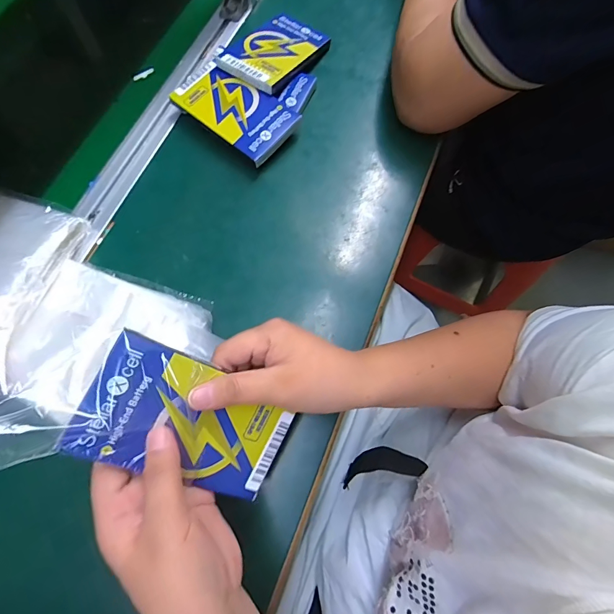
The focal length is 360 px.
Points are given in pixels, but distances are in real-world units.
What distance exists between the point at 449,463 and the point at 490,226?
1.402 ft

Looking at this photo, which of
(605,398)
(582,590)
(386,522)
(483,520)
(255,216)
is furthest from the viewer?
(255,216)

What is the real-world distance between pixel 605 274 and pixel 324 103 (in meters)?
1.167

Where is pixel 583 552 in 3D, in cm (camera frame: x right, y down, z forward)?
(12.8, 11.3, 17.1)

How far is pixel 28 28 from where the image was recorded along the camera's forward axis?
62.8 centimetres

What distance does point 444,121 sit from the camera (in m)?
0.364

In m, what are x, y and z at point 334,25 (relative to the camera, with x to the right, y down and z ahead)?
(0.037, -0.381, 0.471)

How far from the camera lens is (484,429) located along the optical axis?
0.283 m

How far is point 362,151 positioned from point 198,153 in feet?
0.626

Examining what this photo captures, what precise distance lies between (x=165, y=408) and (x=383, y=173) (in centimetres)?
32.5

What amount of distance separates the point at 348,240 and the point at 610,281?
1.188 m

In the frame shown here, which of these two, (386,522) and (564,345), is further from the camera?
(386,522)

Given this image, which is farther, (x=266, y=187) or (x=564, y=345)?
(x=266, y=187)

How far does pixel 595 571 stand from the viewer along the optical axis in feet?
0.545

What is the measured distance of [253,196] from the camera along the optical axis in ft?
1.301

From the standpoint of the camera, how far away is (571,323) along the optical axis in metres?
0.253

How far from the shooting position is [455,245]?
0.653m

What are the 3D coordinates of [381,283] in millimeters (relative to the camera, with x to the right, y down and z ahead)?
(76, -25, 366)

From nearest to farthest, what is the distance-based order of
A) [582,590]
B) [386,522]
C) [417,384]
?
[582,590] → [417,384] → [386,522]

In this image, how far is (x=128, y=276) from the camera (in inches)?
14.45

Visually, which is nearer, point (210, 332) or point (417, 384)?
point (417, 384)

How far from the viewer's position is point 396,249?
1.233ft

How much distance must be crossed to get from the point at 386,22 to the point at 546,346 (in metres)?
0.472
